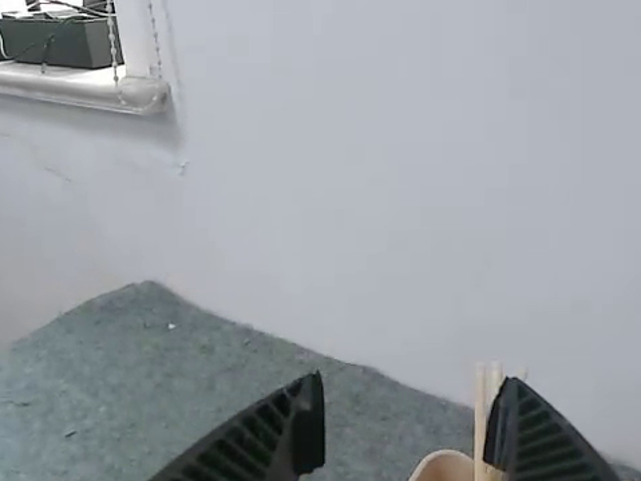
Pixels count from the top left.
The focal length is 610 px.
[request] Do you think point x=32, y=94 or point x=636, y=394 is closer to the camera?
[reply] Point x=636, y=394.
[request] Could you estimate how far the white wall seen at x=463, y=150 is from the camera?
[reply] 19.3 inches.
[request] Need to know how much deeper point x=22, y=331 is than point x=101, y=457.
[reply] 23.8 inches.
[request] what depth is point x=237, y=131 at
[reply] 24.7 inches.
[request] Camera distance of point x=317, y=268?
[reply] 25.1 inches.
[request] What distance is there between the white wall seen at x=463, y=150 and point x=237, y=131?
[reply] 9.6 inches.
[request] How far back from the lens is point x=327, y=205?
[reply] 23.6 inches.
